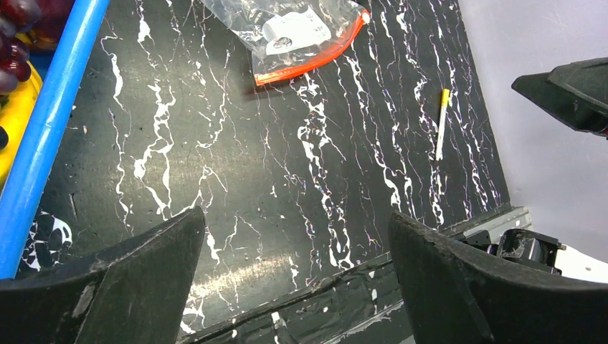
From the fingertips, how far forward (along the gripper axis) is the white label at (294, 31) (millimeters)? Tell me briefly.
300 mm ahead.
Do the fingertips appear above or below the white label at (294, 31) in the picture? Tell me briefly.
The fingertips appear below the white label at (294, 31) in the picture.
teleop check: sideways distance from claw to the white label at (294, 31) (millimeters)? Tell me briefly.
Approximately 5 mm left.
